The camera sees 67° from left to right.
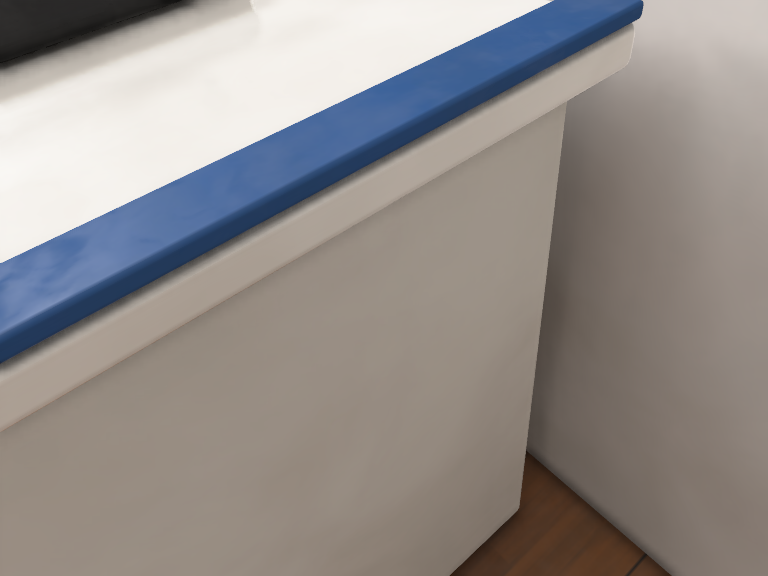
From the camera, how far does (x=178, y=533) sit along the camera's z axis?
47.7cm

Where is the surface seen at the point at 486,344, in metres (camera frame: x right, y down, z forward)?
(0.117, 0.065, 0.661)

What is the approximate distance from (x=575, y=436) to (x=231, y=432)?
0.741 meters

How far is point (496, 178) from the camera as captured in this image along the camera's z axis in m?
0.509

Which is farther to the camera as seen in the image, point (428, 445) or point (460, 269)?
point (428, 445)

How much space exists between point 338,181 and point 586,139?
0.424 metres

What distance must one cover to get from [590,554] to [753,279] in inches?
26.38

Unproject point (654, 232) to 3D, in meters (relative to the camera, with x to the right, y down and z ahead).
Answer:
(0.307, -0.063, 0.655)

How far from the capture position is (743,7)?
1.538 ft

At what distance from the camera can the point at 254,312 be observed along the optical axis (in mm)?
405

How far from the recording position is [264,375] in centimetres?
44.6

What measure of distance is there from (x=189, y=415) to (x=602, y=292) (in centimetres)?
56.8

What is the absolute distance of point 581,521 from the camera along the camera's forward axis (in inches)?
42.79

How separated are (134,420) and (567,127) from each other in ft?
1.815

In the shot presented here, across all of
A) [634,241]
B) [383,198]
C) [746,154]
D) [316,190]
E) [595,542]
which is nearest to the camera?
[316,190]

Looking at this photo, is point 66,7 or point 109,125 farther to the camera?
point 66,7

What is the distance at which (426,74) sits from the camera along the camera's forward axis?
1.301 ft

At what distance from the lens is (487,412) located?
764 millimetres

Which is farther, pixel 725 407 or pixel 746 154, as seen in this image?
pixel 725 407

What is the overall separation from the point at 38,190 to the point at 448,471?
23.61 inches

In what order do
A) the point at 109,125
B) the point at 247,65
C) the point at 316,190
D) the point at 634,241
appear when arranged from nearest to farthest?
1. the point at 316,190
2. the point at 109,125
3. the point at 247,65
4. the point at 634,241

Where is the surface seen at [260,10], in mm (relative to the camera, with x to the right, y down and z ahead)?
(-122, -275, 571)

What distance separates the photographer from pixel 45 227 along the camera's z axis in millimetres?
343
